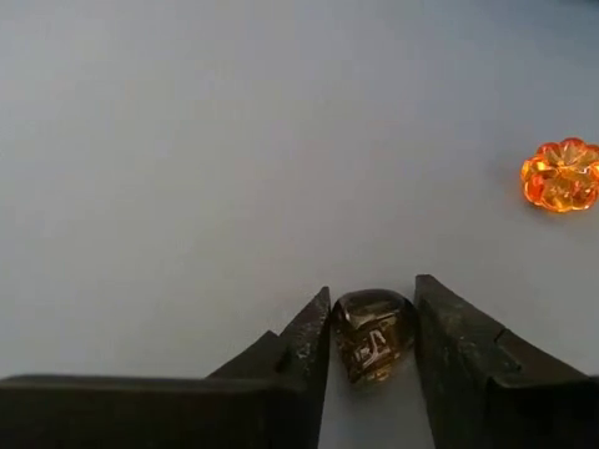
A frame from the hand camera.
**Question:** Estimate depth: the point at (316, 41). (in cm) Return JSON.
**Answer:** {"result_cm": 14.1}

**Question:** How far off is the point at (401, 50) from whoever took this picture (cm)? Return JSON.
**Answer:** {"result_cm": 13.8}

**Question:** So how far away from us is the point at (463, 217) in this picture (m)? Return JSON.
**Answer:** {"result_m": 0.107}

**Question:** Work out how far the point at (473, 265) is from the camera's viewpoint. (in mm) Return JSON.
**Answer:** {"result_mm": 101}

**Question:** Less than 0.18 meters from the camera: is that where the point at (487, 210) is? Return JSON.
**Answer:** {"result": true}

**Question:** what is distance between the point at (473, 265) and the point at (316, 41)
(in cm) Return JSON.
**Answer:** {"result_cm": 9.3}

